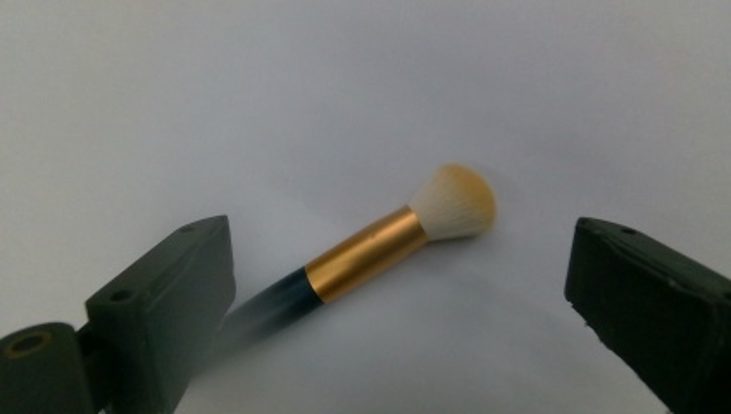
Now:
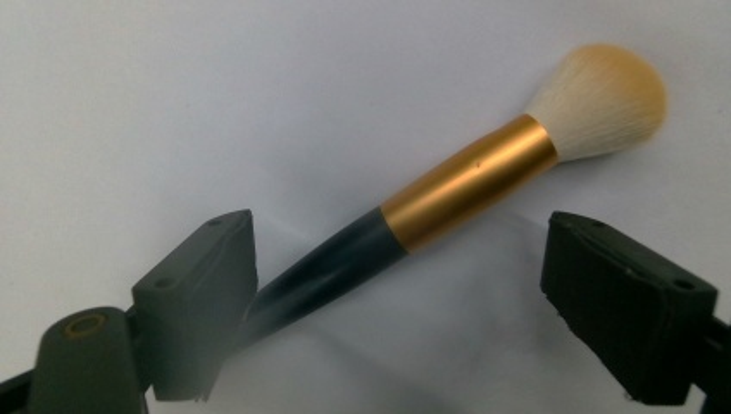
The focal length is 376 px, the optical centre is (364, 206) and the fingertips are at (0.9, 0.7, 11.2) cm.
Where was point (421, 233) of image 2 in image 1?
[334, 286]
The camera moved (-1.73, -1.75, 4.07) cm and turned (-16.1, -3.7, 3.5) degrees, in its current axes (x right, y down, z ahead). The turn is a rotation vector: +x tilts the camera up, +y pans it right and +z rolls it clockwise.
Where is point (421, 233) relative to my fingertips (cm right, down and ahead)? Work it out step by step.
Same point in image 1: (334, 286)
Lens distortion: small
Corrected for the turn = (334, 286) rotated by (16.1, 3.7, -3.5) degrees = (360, 180)
Shift in x = 360 − 421 = -61 px
Pixels from centre = 360 − 364 = -4 px
Depth = (focal length × move right − pixels from centre × move ahead) / shift = (376 × (-1.73) − (-4) × 4.07) / (-61) = (-650.48 − (-16.28)) / (-61) = -634.2 / (-61) = 10.4 cm
Right of the camera = (x − centre x) × depth / focal length = (421 − 364) × 10.4 / 376 = 1.6 cm
Down from the camera = (y − centre y) × depth / focal length = (233 − 206) × 10.4 / 376 = 0.7 cm
From the fingertips = (right, down, depth) − fingertips = (1.6, 0.7, 10.4) − (0.9, 0.7, 11.2) = (0.7, 0.0, -0.8) cm
Is that point where the fingertips would close? yes
